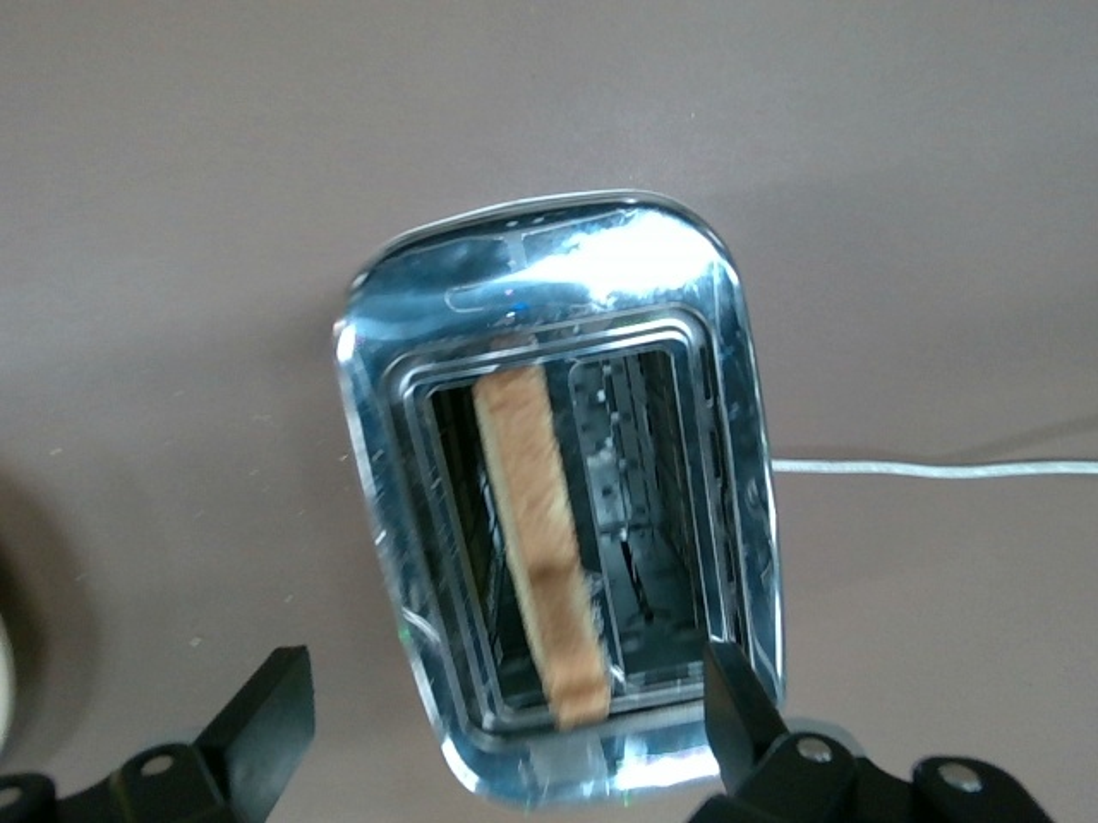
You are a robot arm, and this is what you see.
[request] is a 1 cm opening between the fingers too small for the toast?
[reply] Yes.
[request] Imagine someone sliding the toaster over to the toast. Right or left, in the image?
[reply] left
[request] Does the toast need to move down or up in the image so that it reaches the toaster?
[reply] up
